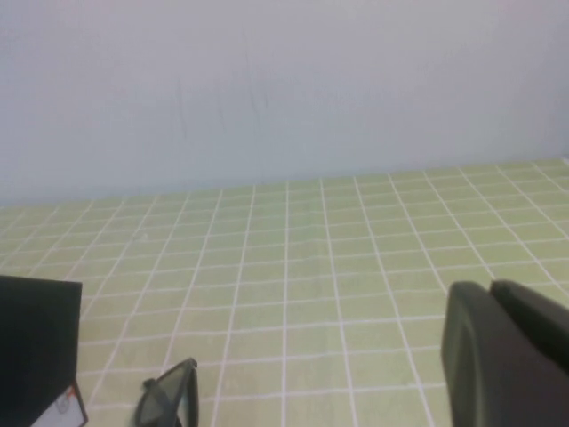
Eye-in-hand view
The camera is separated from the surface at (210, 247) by 657 mm.
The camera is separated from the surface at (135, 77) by 732 mm.
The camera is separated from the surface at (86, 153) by 785 mm.
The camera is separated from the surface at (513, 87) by 747 mm.
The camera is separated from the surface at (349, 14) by 692 mm.
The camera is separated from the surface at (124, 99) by 746 mm.
